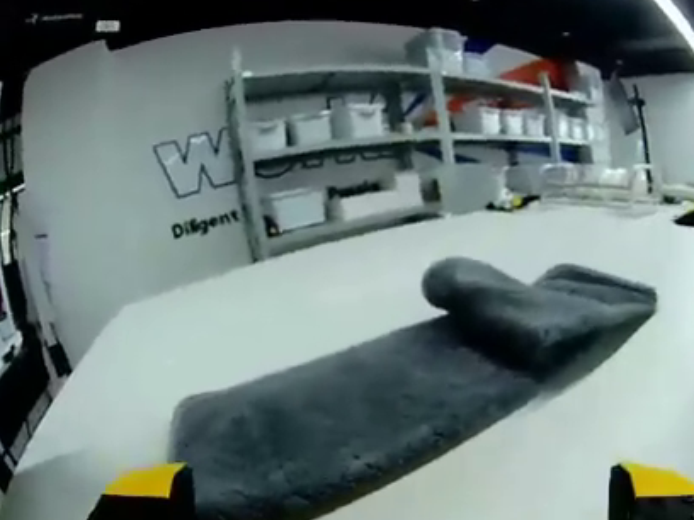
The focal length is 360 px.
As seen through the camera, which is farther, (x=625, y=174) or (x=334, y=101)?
(x=334, y=101)

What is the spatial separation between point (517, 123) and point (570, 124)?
39.04 inches

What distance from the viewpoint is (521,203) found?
1.331 m

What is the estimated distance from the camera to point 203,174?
2.556 m

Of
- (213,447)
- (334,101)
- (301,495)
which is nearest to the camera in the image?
(301,495)

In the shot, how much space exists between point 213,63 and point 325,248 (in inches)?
91.12

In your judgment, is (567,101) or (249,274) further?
(567,101)

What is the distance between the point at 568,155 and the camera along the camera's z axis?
4.027 metres

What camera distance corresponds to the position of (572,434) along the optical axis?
17.7 centimetres

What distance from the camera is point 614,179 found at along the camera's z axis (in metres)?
0.966

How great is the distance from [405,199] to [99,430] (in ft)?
8.903

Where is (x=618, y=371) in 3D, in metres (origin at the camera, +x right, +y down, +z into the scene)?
(0.218, 0.084, 0.221)

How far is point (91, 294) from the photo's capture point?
216.4cm

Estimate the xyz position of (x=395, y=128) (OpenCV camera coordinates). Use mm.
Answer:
(414, -1238, 3197)

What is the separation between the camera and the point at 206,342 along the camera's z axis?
50.0 centimetres

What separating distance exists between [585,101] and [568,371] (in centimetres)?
469.6

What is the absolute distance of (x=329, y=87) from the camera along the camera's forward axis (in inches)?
108.51

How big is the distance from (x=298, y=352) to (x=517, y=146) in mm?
4167

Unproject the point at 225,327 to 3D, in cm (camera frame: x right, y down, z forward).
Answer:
(-19.8, 10.1, 55.2)

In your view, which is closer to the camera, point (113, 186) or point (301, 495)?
point (301, 495)

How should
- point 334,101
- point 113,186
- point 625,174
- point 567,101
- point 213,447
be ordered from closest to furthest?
1. point 213,447
2. point 625,174
3. point 113,186
4. point 334,101
5. point 567,101

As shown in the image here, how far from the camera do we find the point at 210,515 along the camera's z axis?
160 mm

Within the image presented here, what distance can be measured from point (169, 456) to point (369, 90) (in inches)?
130.93
